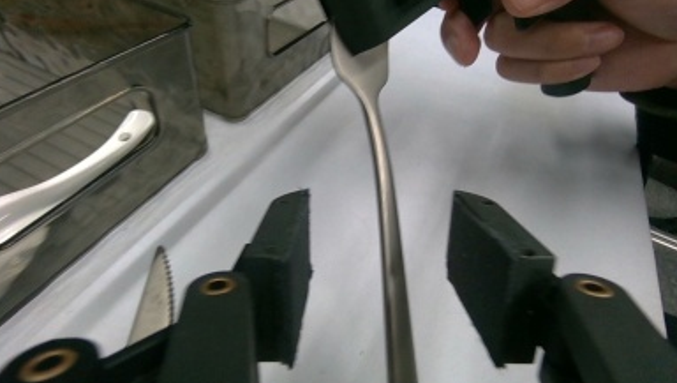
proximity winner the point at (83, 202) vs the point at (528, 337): the point at (528, 337)
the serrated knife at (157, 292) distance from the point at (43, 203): 64 millimetres
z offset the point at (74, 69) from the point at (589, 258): 40 millimetres
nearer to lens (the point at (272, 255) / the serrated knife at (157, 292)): the point at (272, 255)
